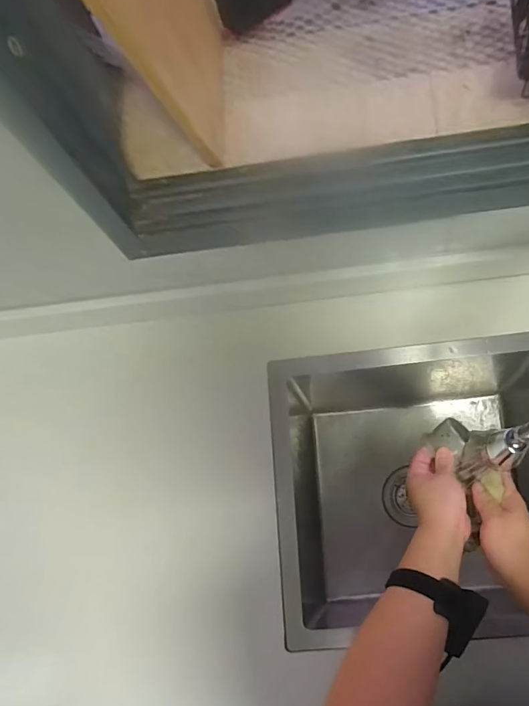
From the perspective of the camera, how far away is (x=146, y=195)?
63.2 centimetres

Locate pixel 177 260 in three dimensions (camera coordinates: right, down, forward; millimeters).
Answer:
(-103, -101, 682)

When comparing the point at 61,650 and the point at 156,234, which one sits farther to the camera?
the point at 61,650

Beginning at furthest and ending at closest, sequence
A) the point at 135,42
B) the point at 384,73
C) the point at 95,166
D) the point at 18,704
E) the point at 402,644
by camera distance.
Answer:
1. the point at 18,704
2. the point at 384,73
3. the point at 95,166
4. the point at 135,42
5. the point at 402,644

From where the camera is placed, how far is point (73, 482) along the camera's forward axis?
0.862 meters

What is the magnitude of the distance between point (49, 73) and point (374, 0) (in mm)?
420

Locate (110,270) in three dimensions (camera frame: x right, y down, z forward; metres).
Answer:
(-0.188, -0.084, 0.680)

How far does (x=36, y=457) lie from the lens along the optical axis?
834mm

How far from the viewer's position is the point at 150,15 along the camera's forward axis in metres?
0.560

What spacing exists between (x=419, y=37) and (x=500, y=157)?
21.0 cm

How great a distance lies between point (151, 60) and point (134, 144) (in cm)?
17.3

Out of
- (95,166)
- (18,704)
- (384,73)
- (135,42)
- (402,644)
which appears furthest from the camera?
(18,704)

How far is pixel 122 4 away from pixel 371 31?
31.8 cm

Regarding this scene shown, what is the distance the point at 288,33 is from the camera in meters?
0.692

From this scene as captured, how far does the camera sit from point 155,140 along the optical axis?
697 millimetres

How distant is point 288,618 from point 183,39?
68.4 centimetres

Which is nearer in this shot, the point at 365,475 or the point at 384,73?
the point at 384,73

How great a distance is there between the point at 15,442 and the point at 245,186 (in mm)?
568

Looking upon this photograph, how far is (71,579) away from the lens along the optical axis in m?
0.841

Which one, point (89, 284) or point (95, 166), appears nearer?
point (95, 166)

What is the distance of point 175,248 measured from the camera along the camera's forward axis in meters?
0.630

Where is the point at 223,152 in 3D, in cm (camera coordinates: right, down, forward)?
(-3.6, -22.3, 65.2)

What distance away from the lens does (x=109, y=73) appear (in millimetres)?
680
